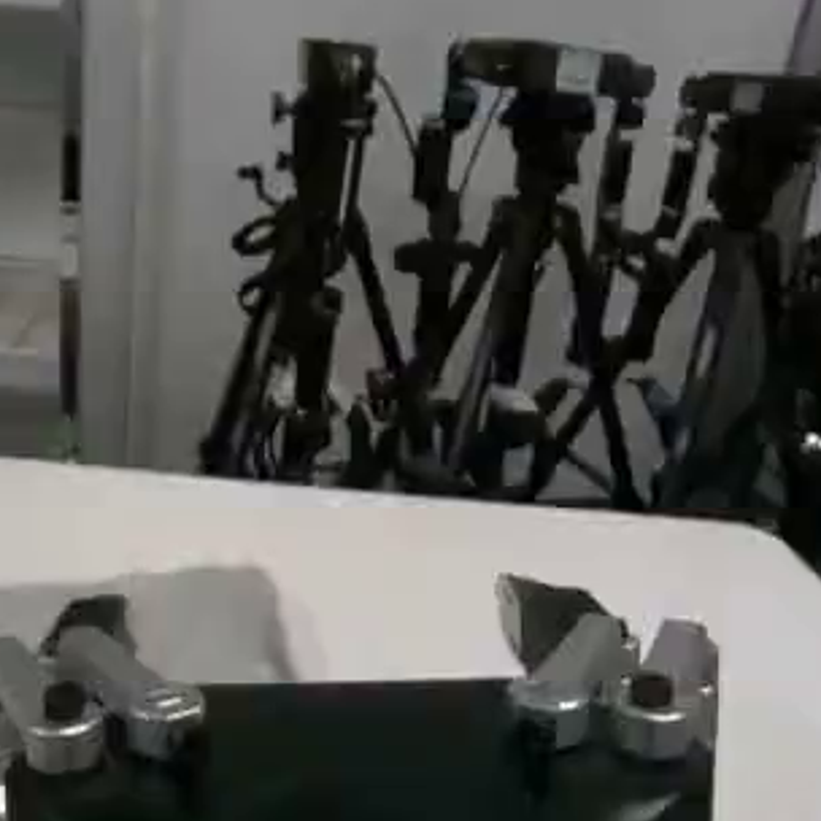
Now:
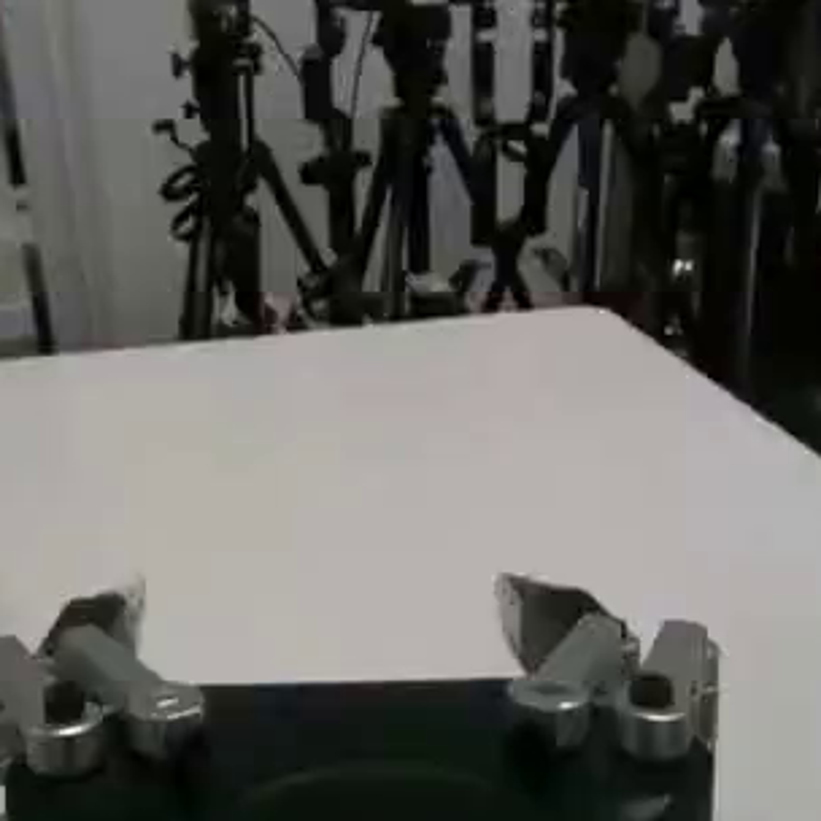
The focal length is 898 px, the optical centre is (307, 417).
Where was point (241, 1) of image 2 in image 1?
[367, 53]
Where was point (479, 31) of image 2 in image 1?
[620, 129]
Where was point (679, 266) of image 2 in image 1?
[812, 440]
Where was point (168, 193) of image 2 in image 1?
[241, 245]
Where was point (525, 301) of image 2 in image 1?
[616, 435]
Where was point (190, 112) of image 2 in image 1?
[282, 162]
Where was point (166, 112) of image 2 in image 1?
[255, 157]
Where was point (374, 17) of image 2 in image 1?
[506, 94]
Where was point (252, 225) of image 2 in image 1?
[331, 310]
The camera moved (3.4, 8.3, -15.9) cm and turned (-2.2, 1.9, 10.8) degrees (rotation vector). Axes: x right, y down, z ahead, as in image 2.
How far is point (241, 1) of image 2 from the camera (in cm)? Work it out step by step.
Same point in image 1: (367, 53)
Lens distortion: small
Without the rotation = (367, 53) rotated by (2.2, -1.9, -10.8) degrees = (264, 10)
Disparity in x = 264 - 241 = 23 px
Pixels from centre = 264 - 307 = -43 px
Depth = (focal length × move right - pixels from centre × move ahead) / disparity = (898 × 3.4 - (-43) × (-15.9)) / 23 = (3053.2 - 683.7) / 23 = 2369.5 / 23 = 103.0 cm
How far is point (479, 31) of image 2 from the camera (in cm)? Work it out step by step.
Same point in image 1: (620, 129)
Lens distortion: small
Without the rotation = (620, 129) rotated by (2.2, -1.9, -10.8) degrees = (529, 42)
Disparity in x = 529 - 479 = 50 px
Pixels from centre = 529 - 307 = 222 px
Depth = (focal length × move right - pixels from centre × move ahead) / disparity = (898 × 3.4 - 222 × (-15.9)) / 50 = (3053.2 - (-3529.8)) / 50 = 6583 / 50 = 131.7 cm
